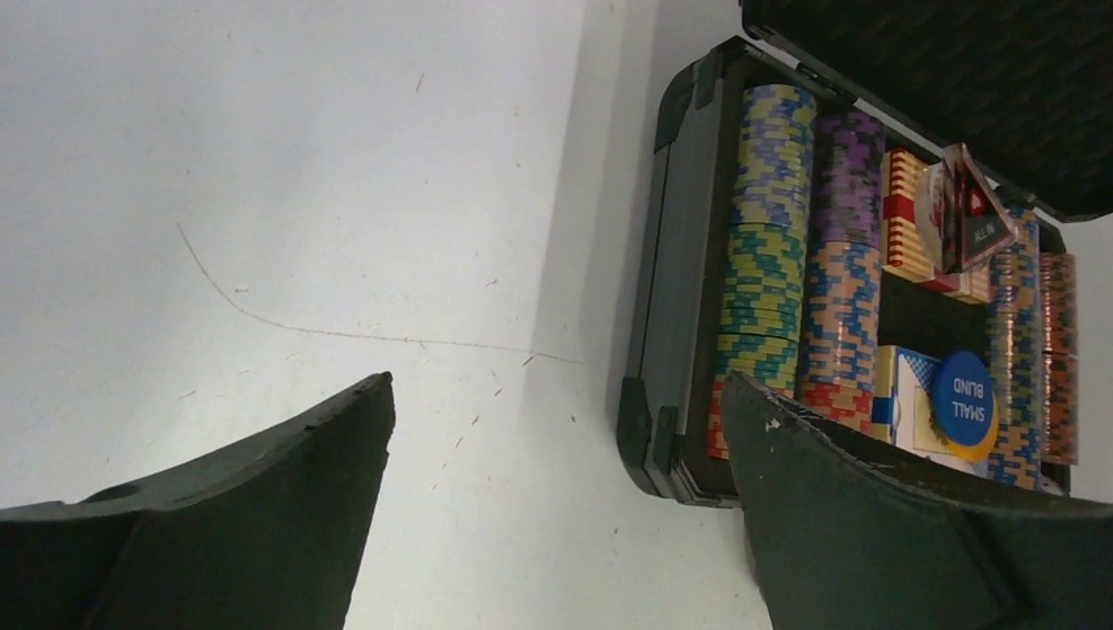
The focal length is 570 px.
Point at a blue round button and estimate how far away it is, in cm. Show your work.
Location: (964, 383)
Edges: (963, 351), (963, 444)
Span in the image = 444 - 351 = 93 px
Physical span ≈ 4.7 cm
Depth = focal length * physical span / span in the image = 570 * 4.7 / 93 = 28.8 cm
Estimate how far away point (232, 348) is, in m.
0.196
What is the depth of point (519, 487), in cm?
24.3
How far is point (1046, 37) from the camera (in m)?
0.268
